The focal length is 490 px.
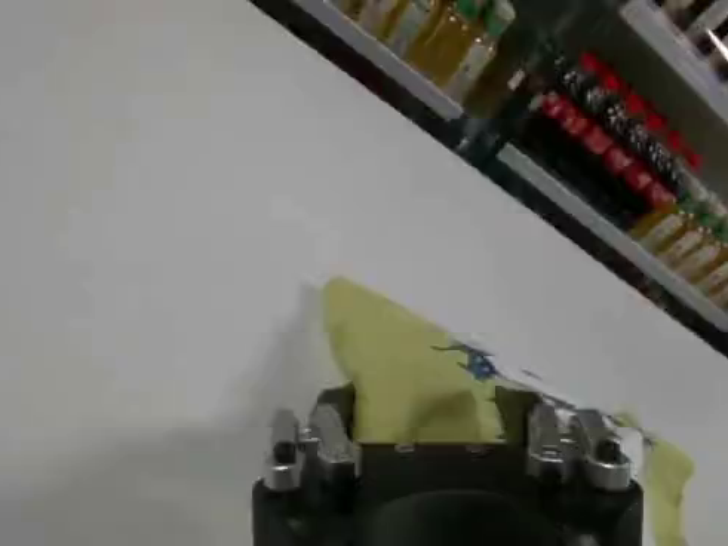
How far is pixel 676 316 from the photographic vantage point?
1473 millimetres

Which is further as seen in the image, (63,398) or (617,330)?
(617,330)

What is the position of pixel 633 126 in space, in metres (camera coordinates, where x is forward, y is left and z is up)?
(1.050, -0.604, 0.327)

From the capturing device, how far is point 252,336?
21.9 cm

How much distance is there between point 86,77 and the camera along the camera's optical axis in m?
0.273

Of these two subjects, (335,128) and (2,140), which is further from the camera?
(335,128)

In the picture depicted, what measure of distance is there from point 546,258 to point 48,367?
467mm

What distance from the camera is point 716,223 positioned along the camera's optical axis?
1.133 meters

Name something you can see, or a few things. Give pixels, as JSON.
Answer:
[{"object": "shirt", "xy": [415, 393]}]

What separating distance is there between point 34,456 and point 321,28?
46.01 inches

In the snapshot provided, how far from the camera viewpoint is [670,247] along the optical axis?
1.182m

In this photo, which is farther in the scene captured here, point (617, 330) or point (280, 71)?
point (617, 330)

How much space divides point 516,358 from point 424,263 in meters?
0.095

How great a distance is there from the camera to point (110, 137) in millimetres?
252

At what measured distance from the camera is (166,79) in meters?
0.317

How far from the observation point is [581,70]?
98.9 cm

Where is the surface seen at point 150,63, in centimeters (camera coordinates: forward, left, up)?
(31.9, 13.3, 13.2)
